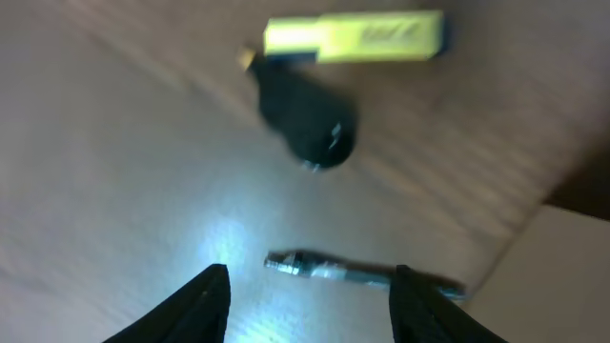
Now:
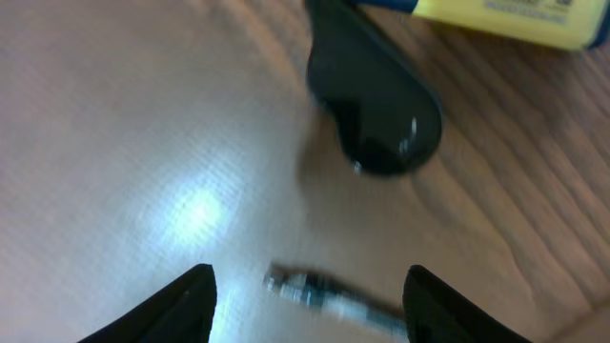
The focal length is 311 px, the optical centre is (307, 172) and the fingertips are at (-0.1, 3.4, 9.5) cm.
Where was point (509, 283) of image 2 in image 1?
[446, 228]
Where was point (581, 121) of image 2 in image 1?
[457, 100]
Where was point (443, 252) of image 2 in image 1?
[391, 215]
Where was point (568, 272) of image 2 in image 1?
[487, 210]
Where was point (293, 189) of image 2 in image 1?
[273, 193]
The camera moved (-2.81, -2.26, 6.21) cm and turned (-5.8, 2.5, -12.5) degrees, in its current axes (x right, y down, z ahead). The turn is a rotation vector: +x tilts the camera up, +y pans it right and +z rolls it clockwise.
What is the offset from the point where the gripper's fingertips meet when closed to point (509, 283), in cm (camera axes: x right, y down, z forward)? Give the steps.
Same point in image 1: (446, 228)
Lens distortion: small
Corrected for the turn = (446, 228) rotated by (5.8, -2.5, 12.5) degrees = (416, 222)
Shift in x = 416 − 509 = -93 px
Pixels from centre = 416 − 307 = 109 px
Depth = (focal length × move right − pixels from centre × move ahead) / shift = (311 × (-2.81) − 109 × 6.21) / (-93) = (-873.91 − 676.89) / (-93) = -1550.8 / (-93) = 16.7 cm
Right of the camera ≈ 11.0 cm
Down from the camera ≈ 6.1 cm
From the fingertips = (right, down, depth) − fingertips = (11.0, 6.1, 16.7) − (-0.1, 3.4, 9.5) = (11.1, 2.7, 7.2) cm
Would the fingertips close on that exact spot? no
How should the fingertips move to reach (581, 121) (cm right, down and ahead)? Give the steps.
Same point in image 1: (457, 100)
Lens distortion: small
Corrected for the turn = (457, 100) rotated by (5.8, -2.5, 12.5) degrees = (459, 101)
Shift in x = 459 − 581 = -122 px
Pixels from centre = 459 − 307 = 152 px
Depth = (focal length × move right − pixels from centre × move ahead) / shift = (311 × (-2.81) − 152 × 6.21) / (-122) = (-873.91 − 943.92) / (-122) = -1817.83 / (-122) = 14.9 cm
Right of the camera ≈ 13.3 cm
Down from the camera ≈ -2.5 cm
From the fingertips = (right, down, depth) − fingertips = (13.3, -2.5, 14.9) − (-0.1, 3.4, 9.5) = (13.4, -5.9, 5.4) cm
Would the fingertips close on that exact spot? no
